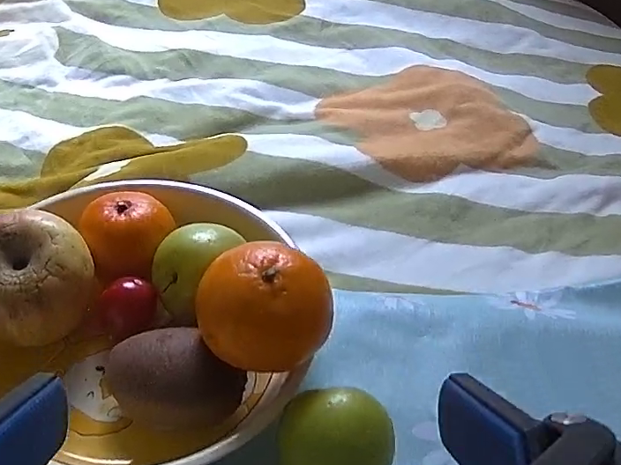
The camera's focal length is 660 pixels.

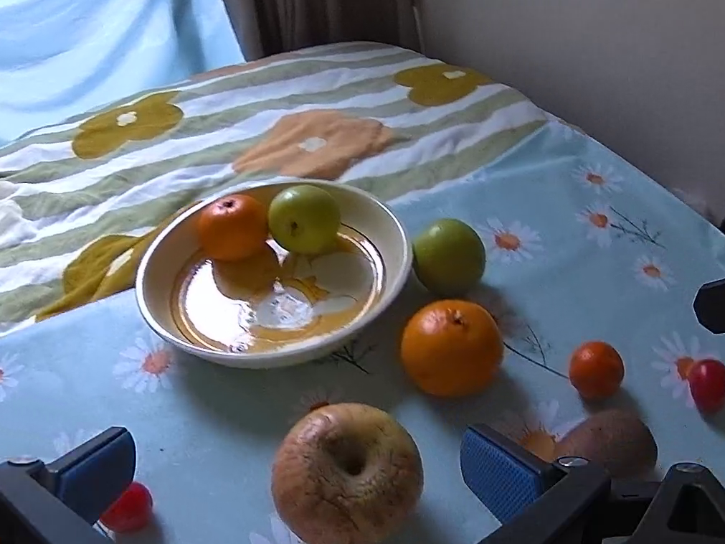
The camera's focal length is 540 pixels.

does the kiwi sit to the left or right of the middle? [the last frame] right
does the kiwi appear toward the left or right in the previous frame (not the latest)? left
